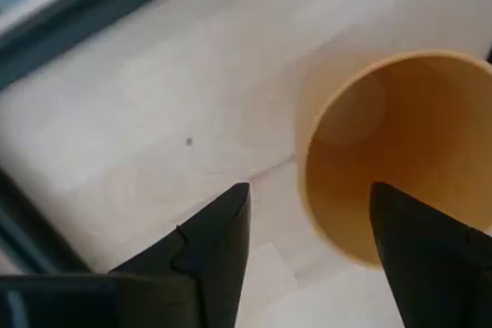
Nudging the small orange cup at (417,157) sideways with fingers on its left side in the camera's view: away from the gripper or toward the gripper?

away from the gripper

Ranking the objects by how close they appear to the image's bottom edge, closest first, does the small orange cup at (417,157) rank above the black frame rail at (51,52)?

yes

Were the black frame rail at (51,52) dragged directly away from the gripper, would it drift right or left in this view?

left

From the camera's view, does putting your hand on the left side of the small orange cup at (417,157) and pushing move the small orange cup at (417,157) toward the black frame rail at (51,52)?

no

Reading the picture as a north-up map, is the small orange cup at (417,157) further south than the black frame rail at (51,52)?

yes

